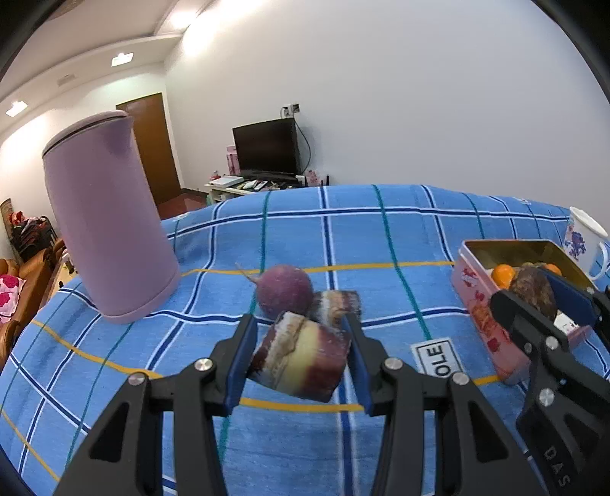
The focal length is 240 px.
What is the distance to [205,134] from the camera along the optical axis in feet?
8.377

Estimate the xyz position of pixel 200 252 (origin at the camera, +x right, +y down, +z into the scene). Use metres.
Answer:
(-0.139, -0.012, 0.310)

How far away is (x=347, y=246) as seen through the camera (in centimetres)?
27.5

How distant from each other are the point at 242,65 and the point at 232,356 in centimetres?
245.5

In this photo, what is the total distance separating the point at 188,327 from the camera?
0.672ft

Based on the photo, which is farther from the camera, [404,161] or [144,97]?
[144,97]

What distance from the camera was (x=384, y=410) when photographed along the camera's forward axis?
6.4 cm

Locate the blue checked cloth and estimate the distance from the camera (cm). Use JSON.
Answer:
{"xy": [381, 237], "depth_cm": 27.6}

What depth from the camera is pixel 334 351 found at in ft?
0.283

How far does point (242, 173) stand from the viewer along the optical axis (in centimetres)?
207.6

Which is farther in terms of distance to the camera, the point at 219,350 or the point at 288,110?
the point at 288,110

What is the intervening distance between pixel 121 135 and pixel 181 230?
194mm

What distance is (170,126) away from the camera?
3222 mm

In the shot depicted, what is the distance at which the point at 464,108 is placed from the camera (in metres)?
0.763

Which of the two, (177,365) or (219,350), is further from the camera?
(177,365)

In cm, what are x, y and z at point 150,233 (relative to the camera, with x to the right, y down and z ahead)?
(-16.9, -3.2, 22.7)

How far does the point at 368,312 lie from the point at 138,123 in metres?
4.548

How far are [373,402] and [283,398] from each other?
10.1cm
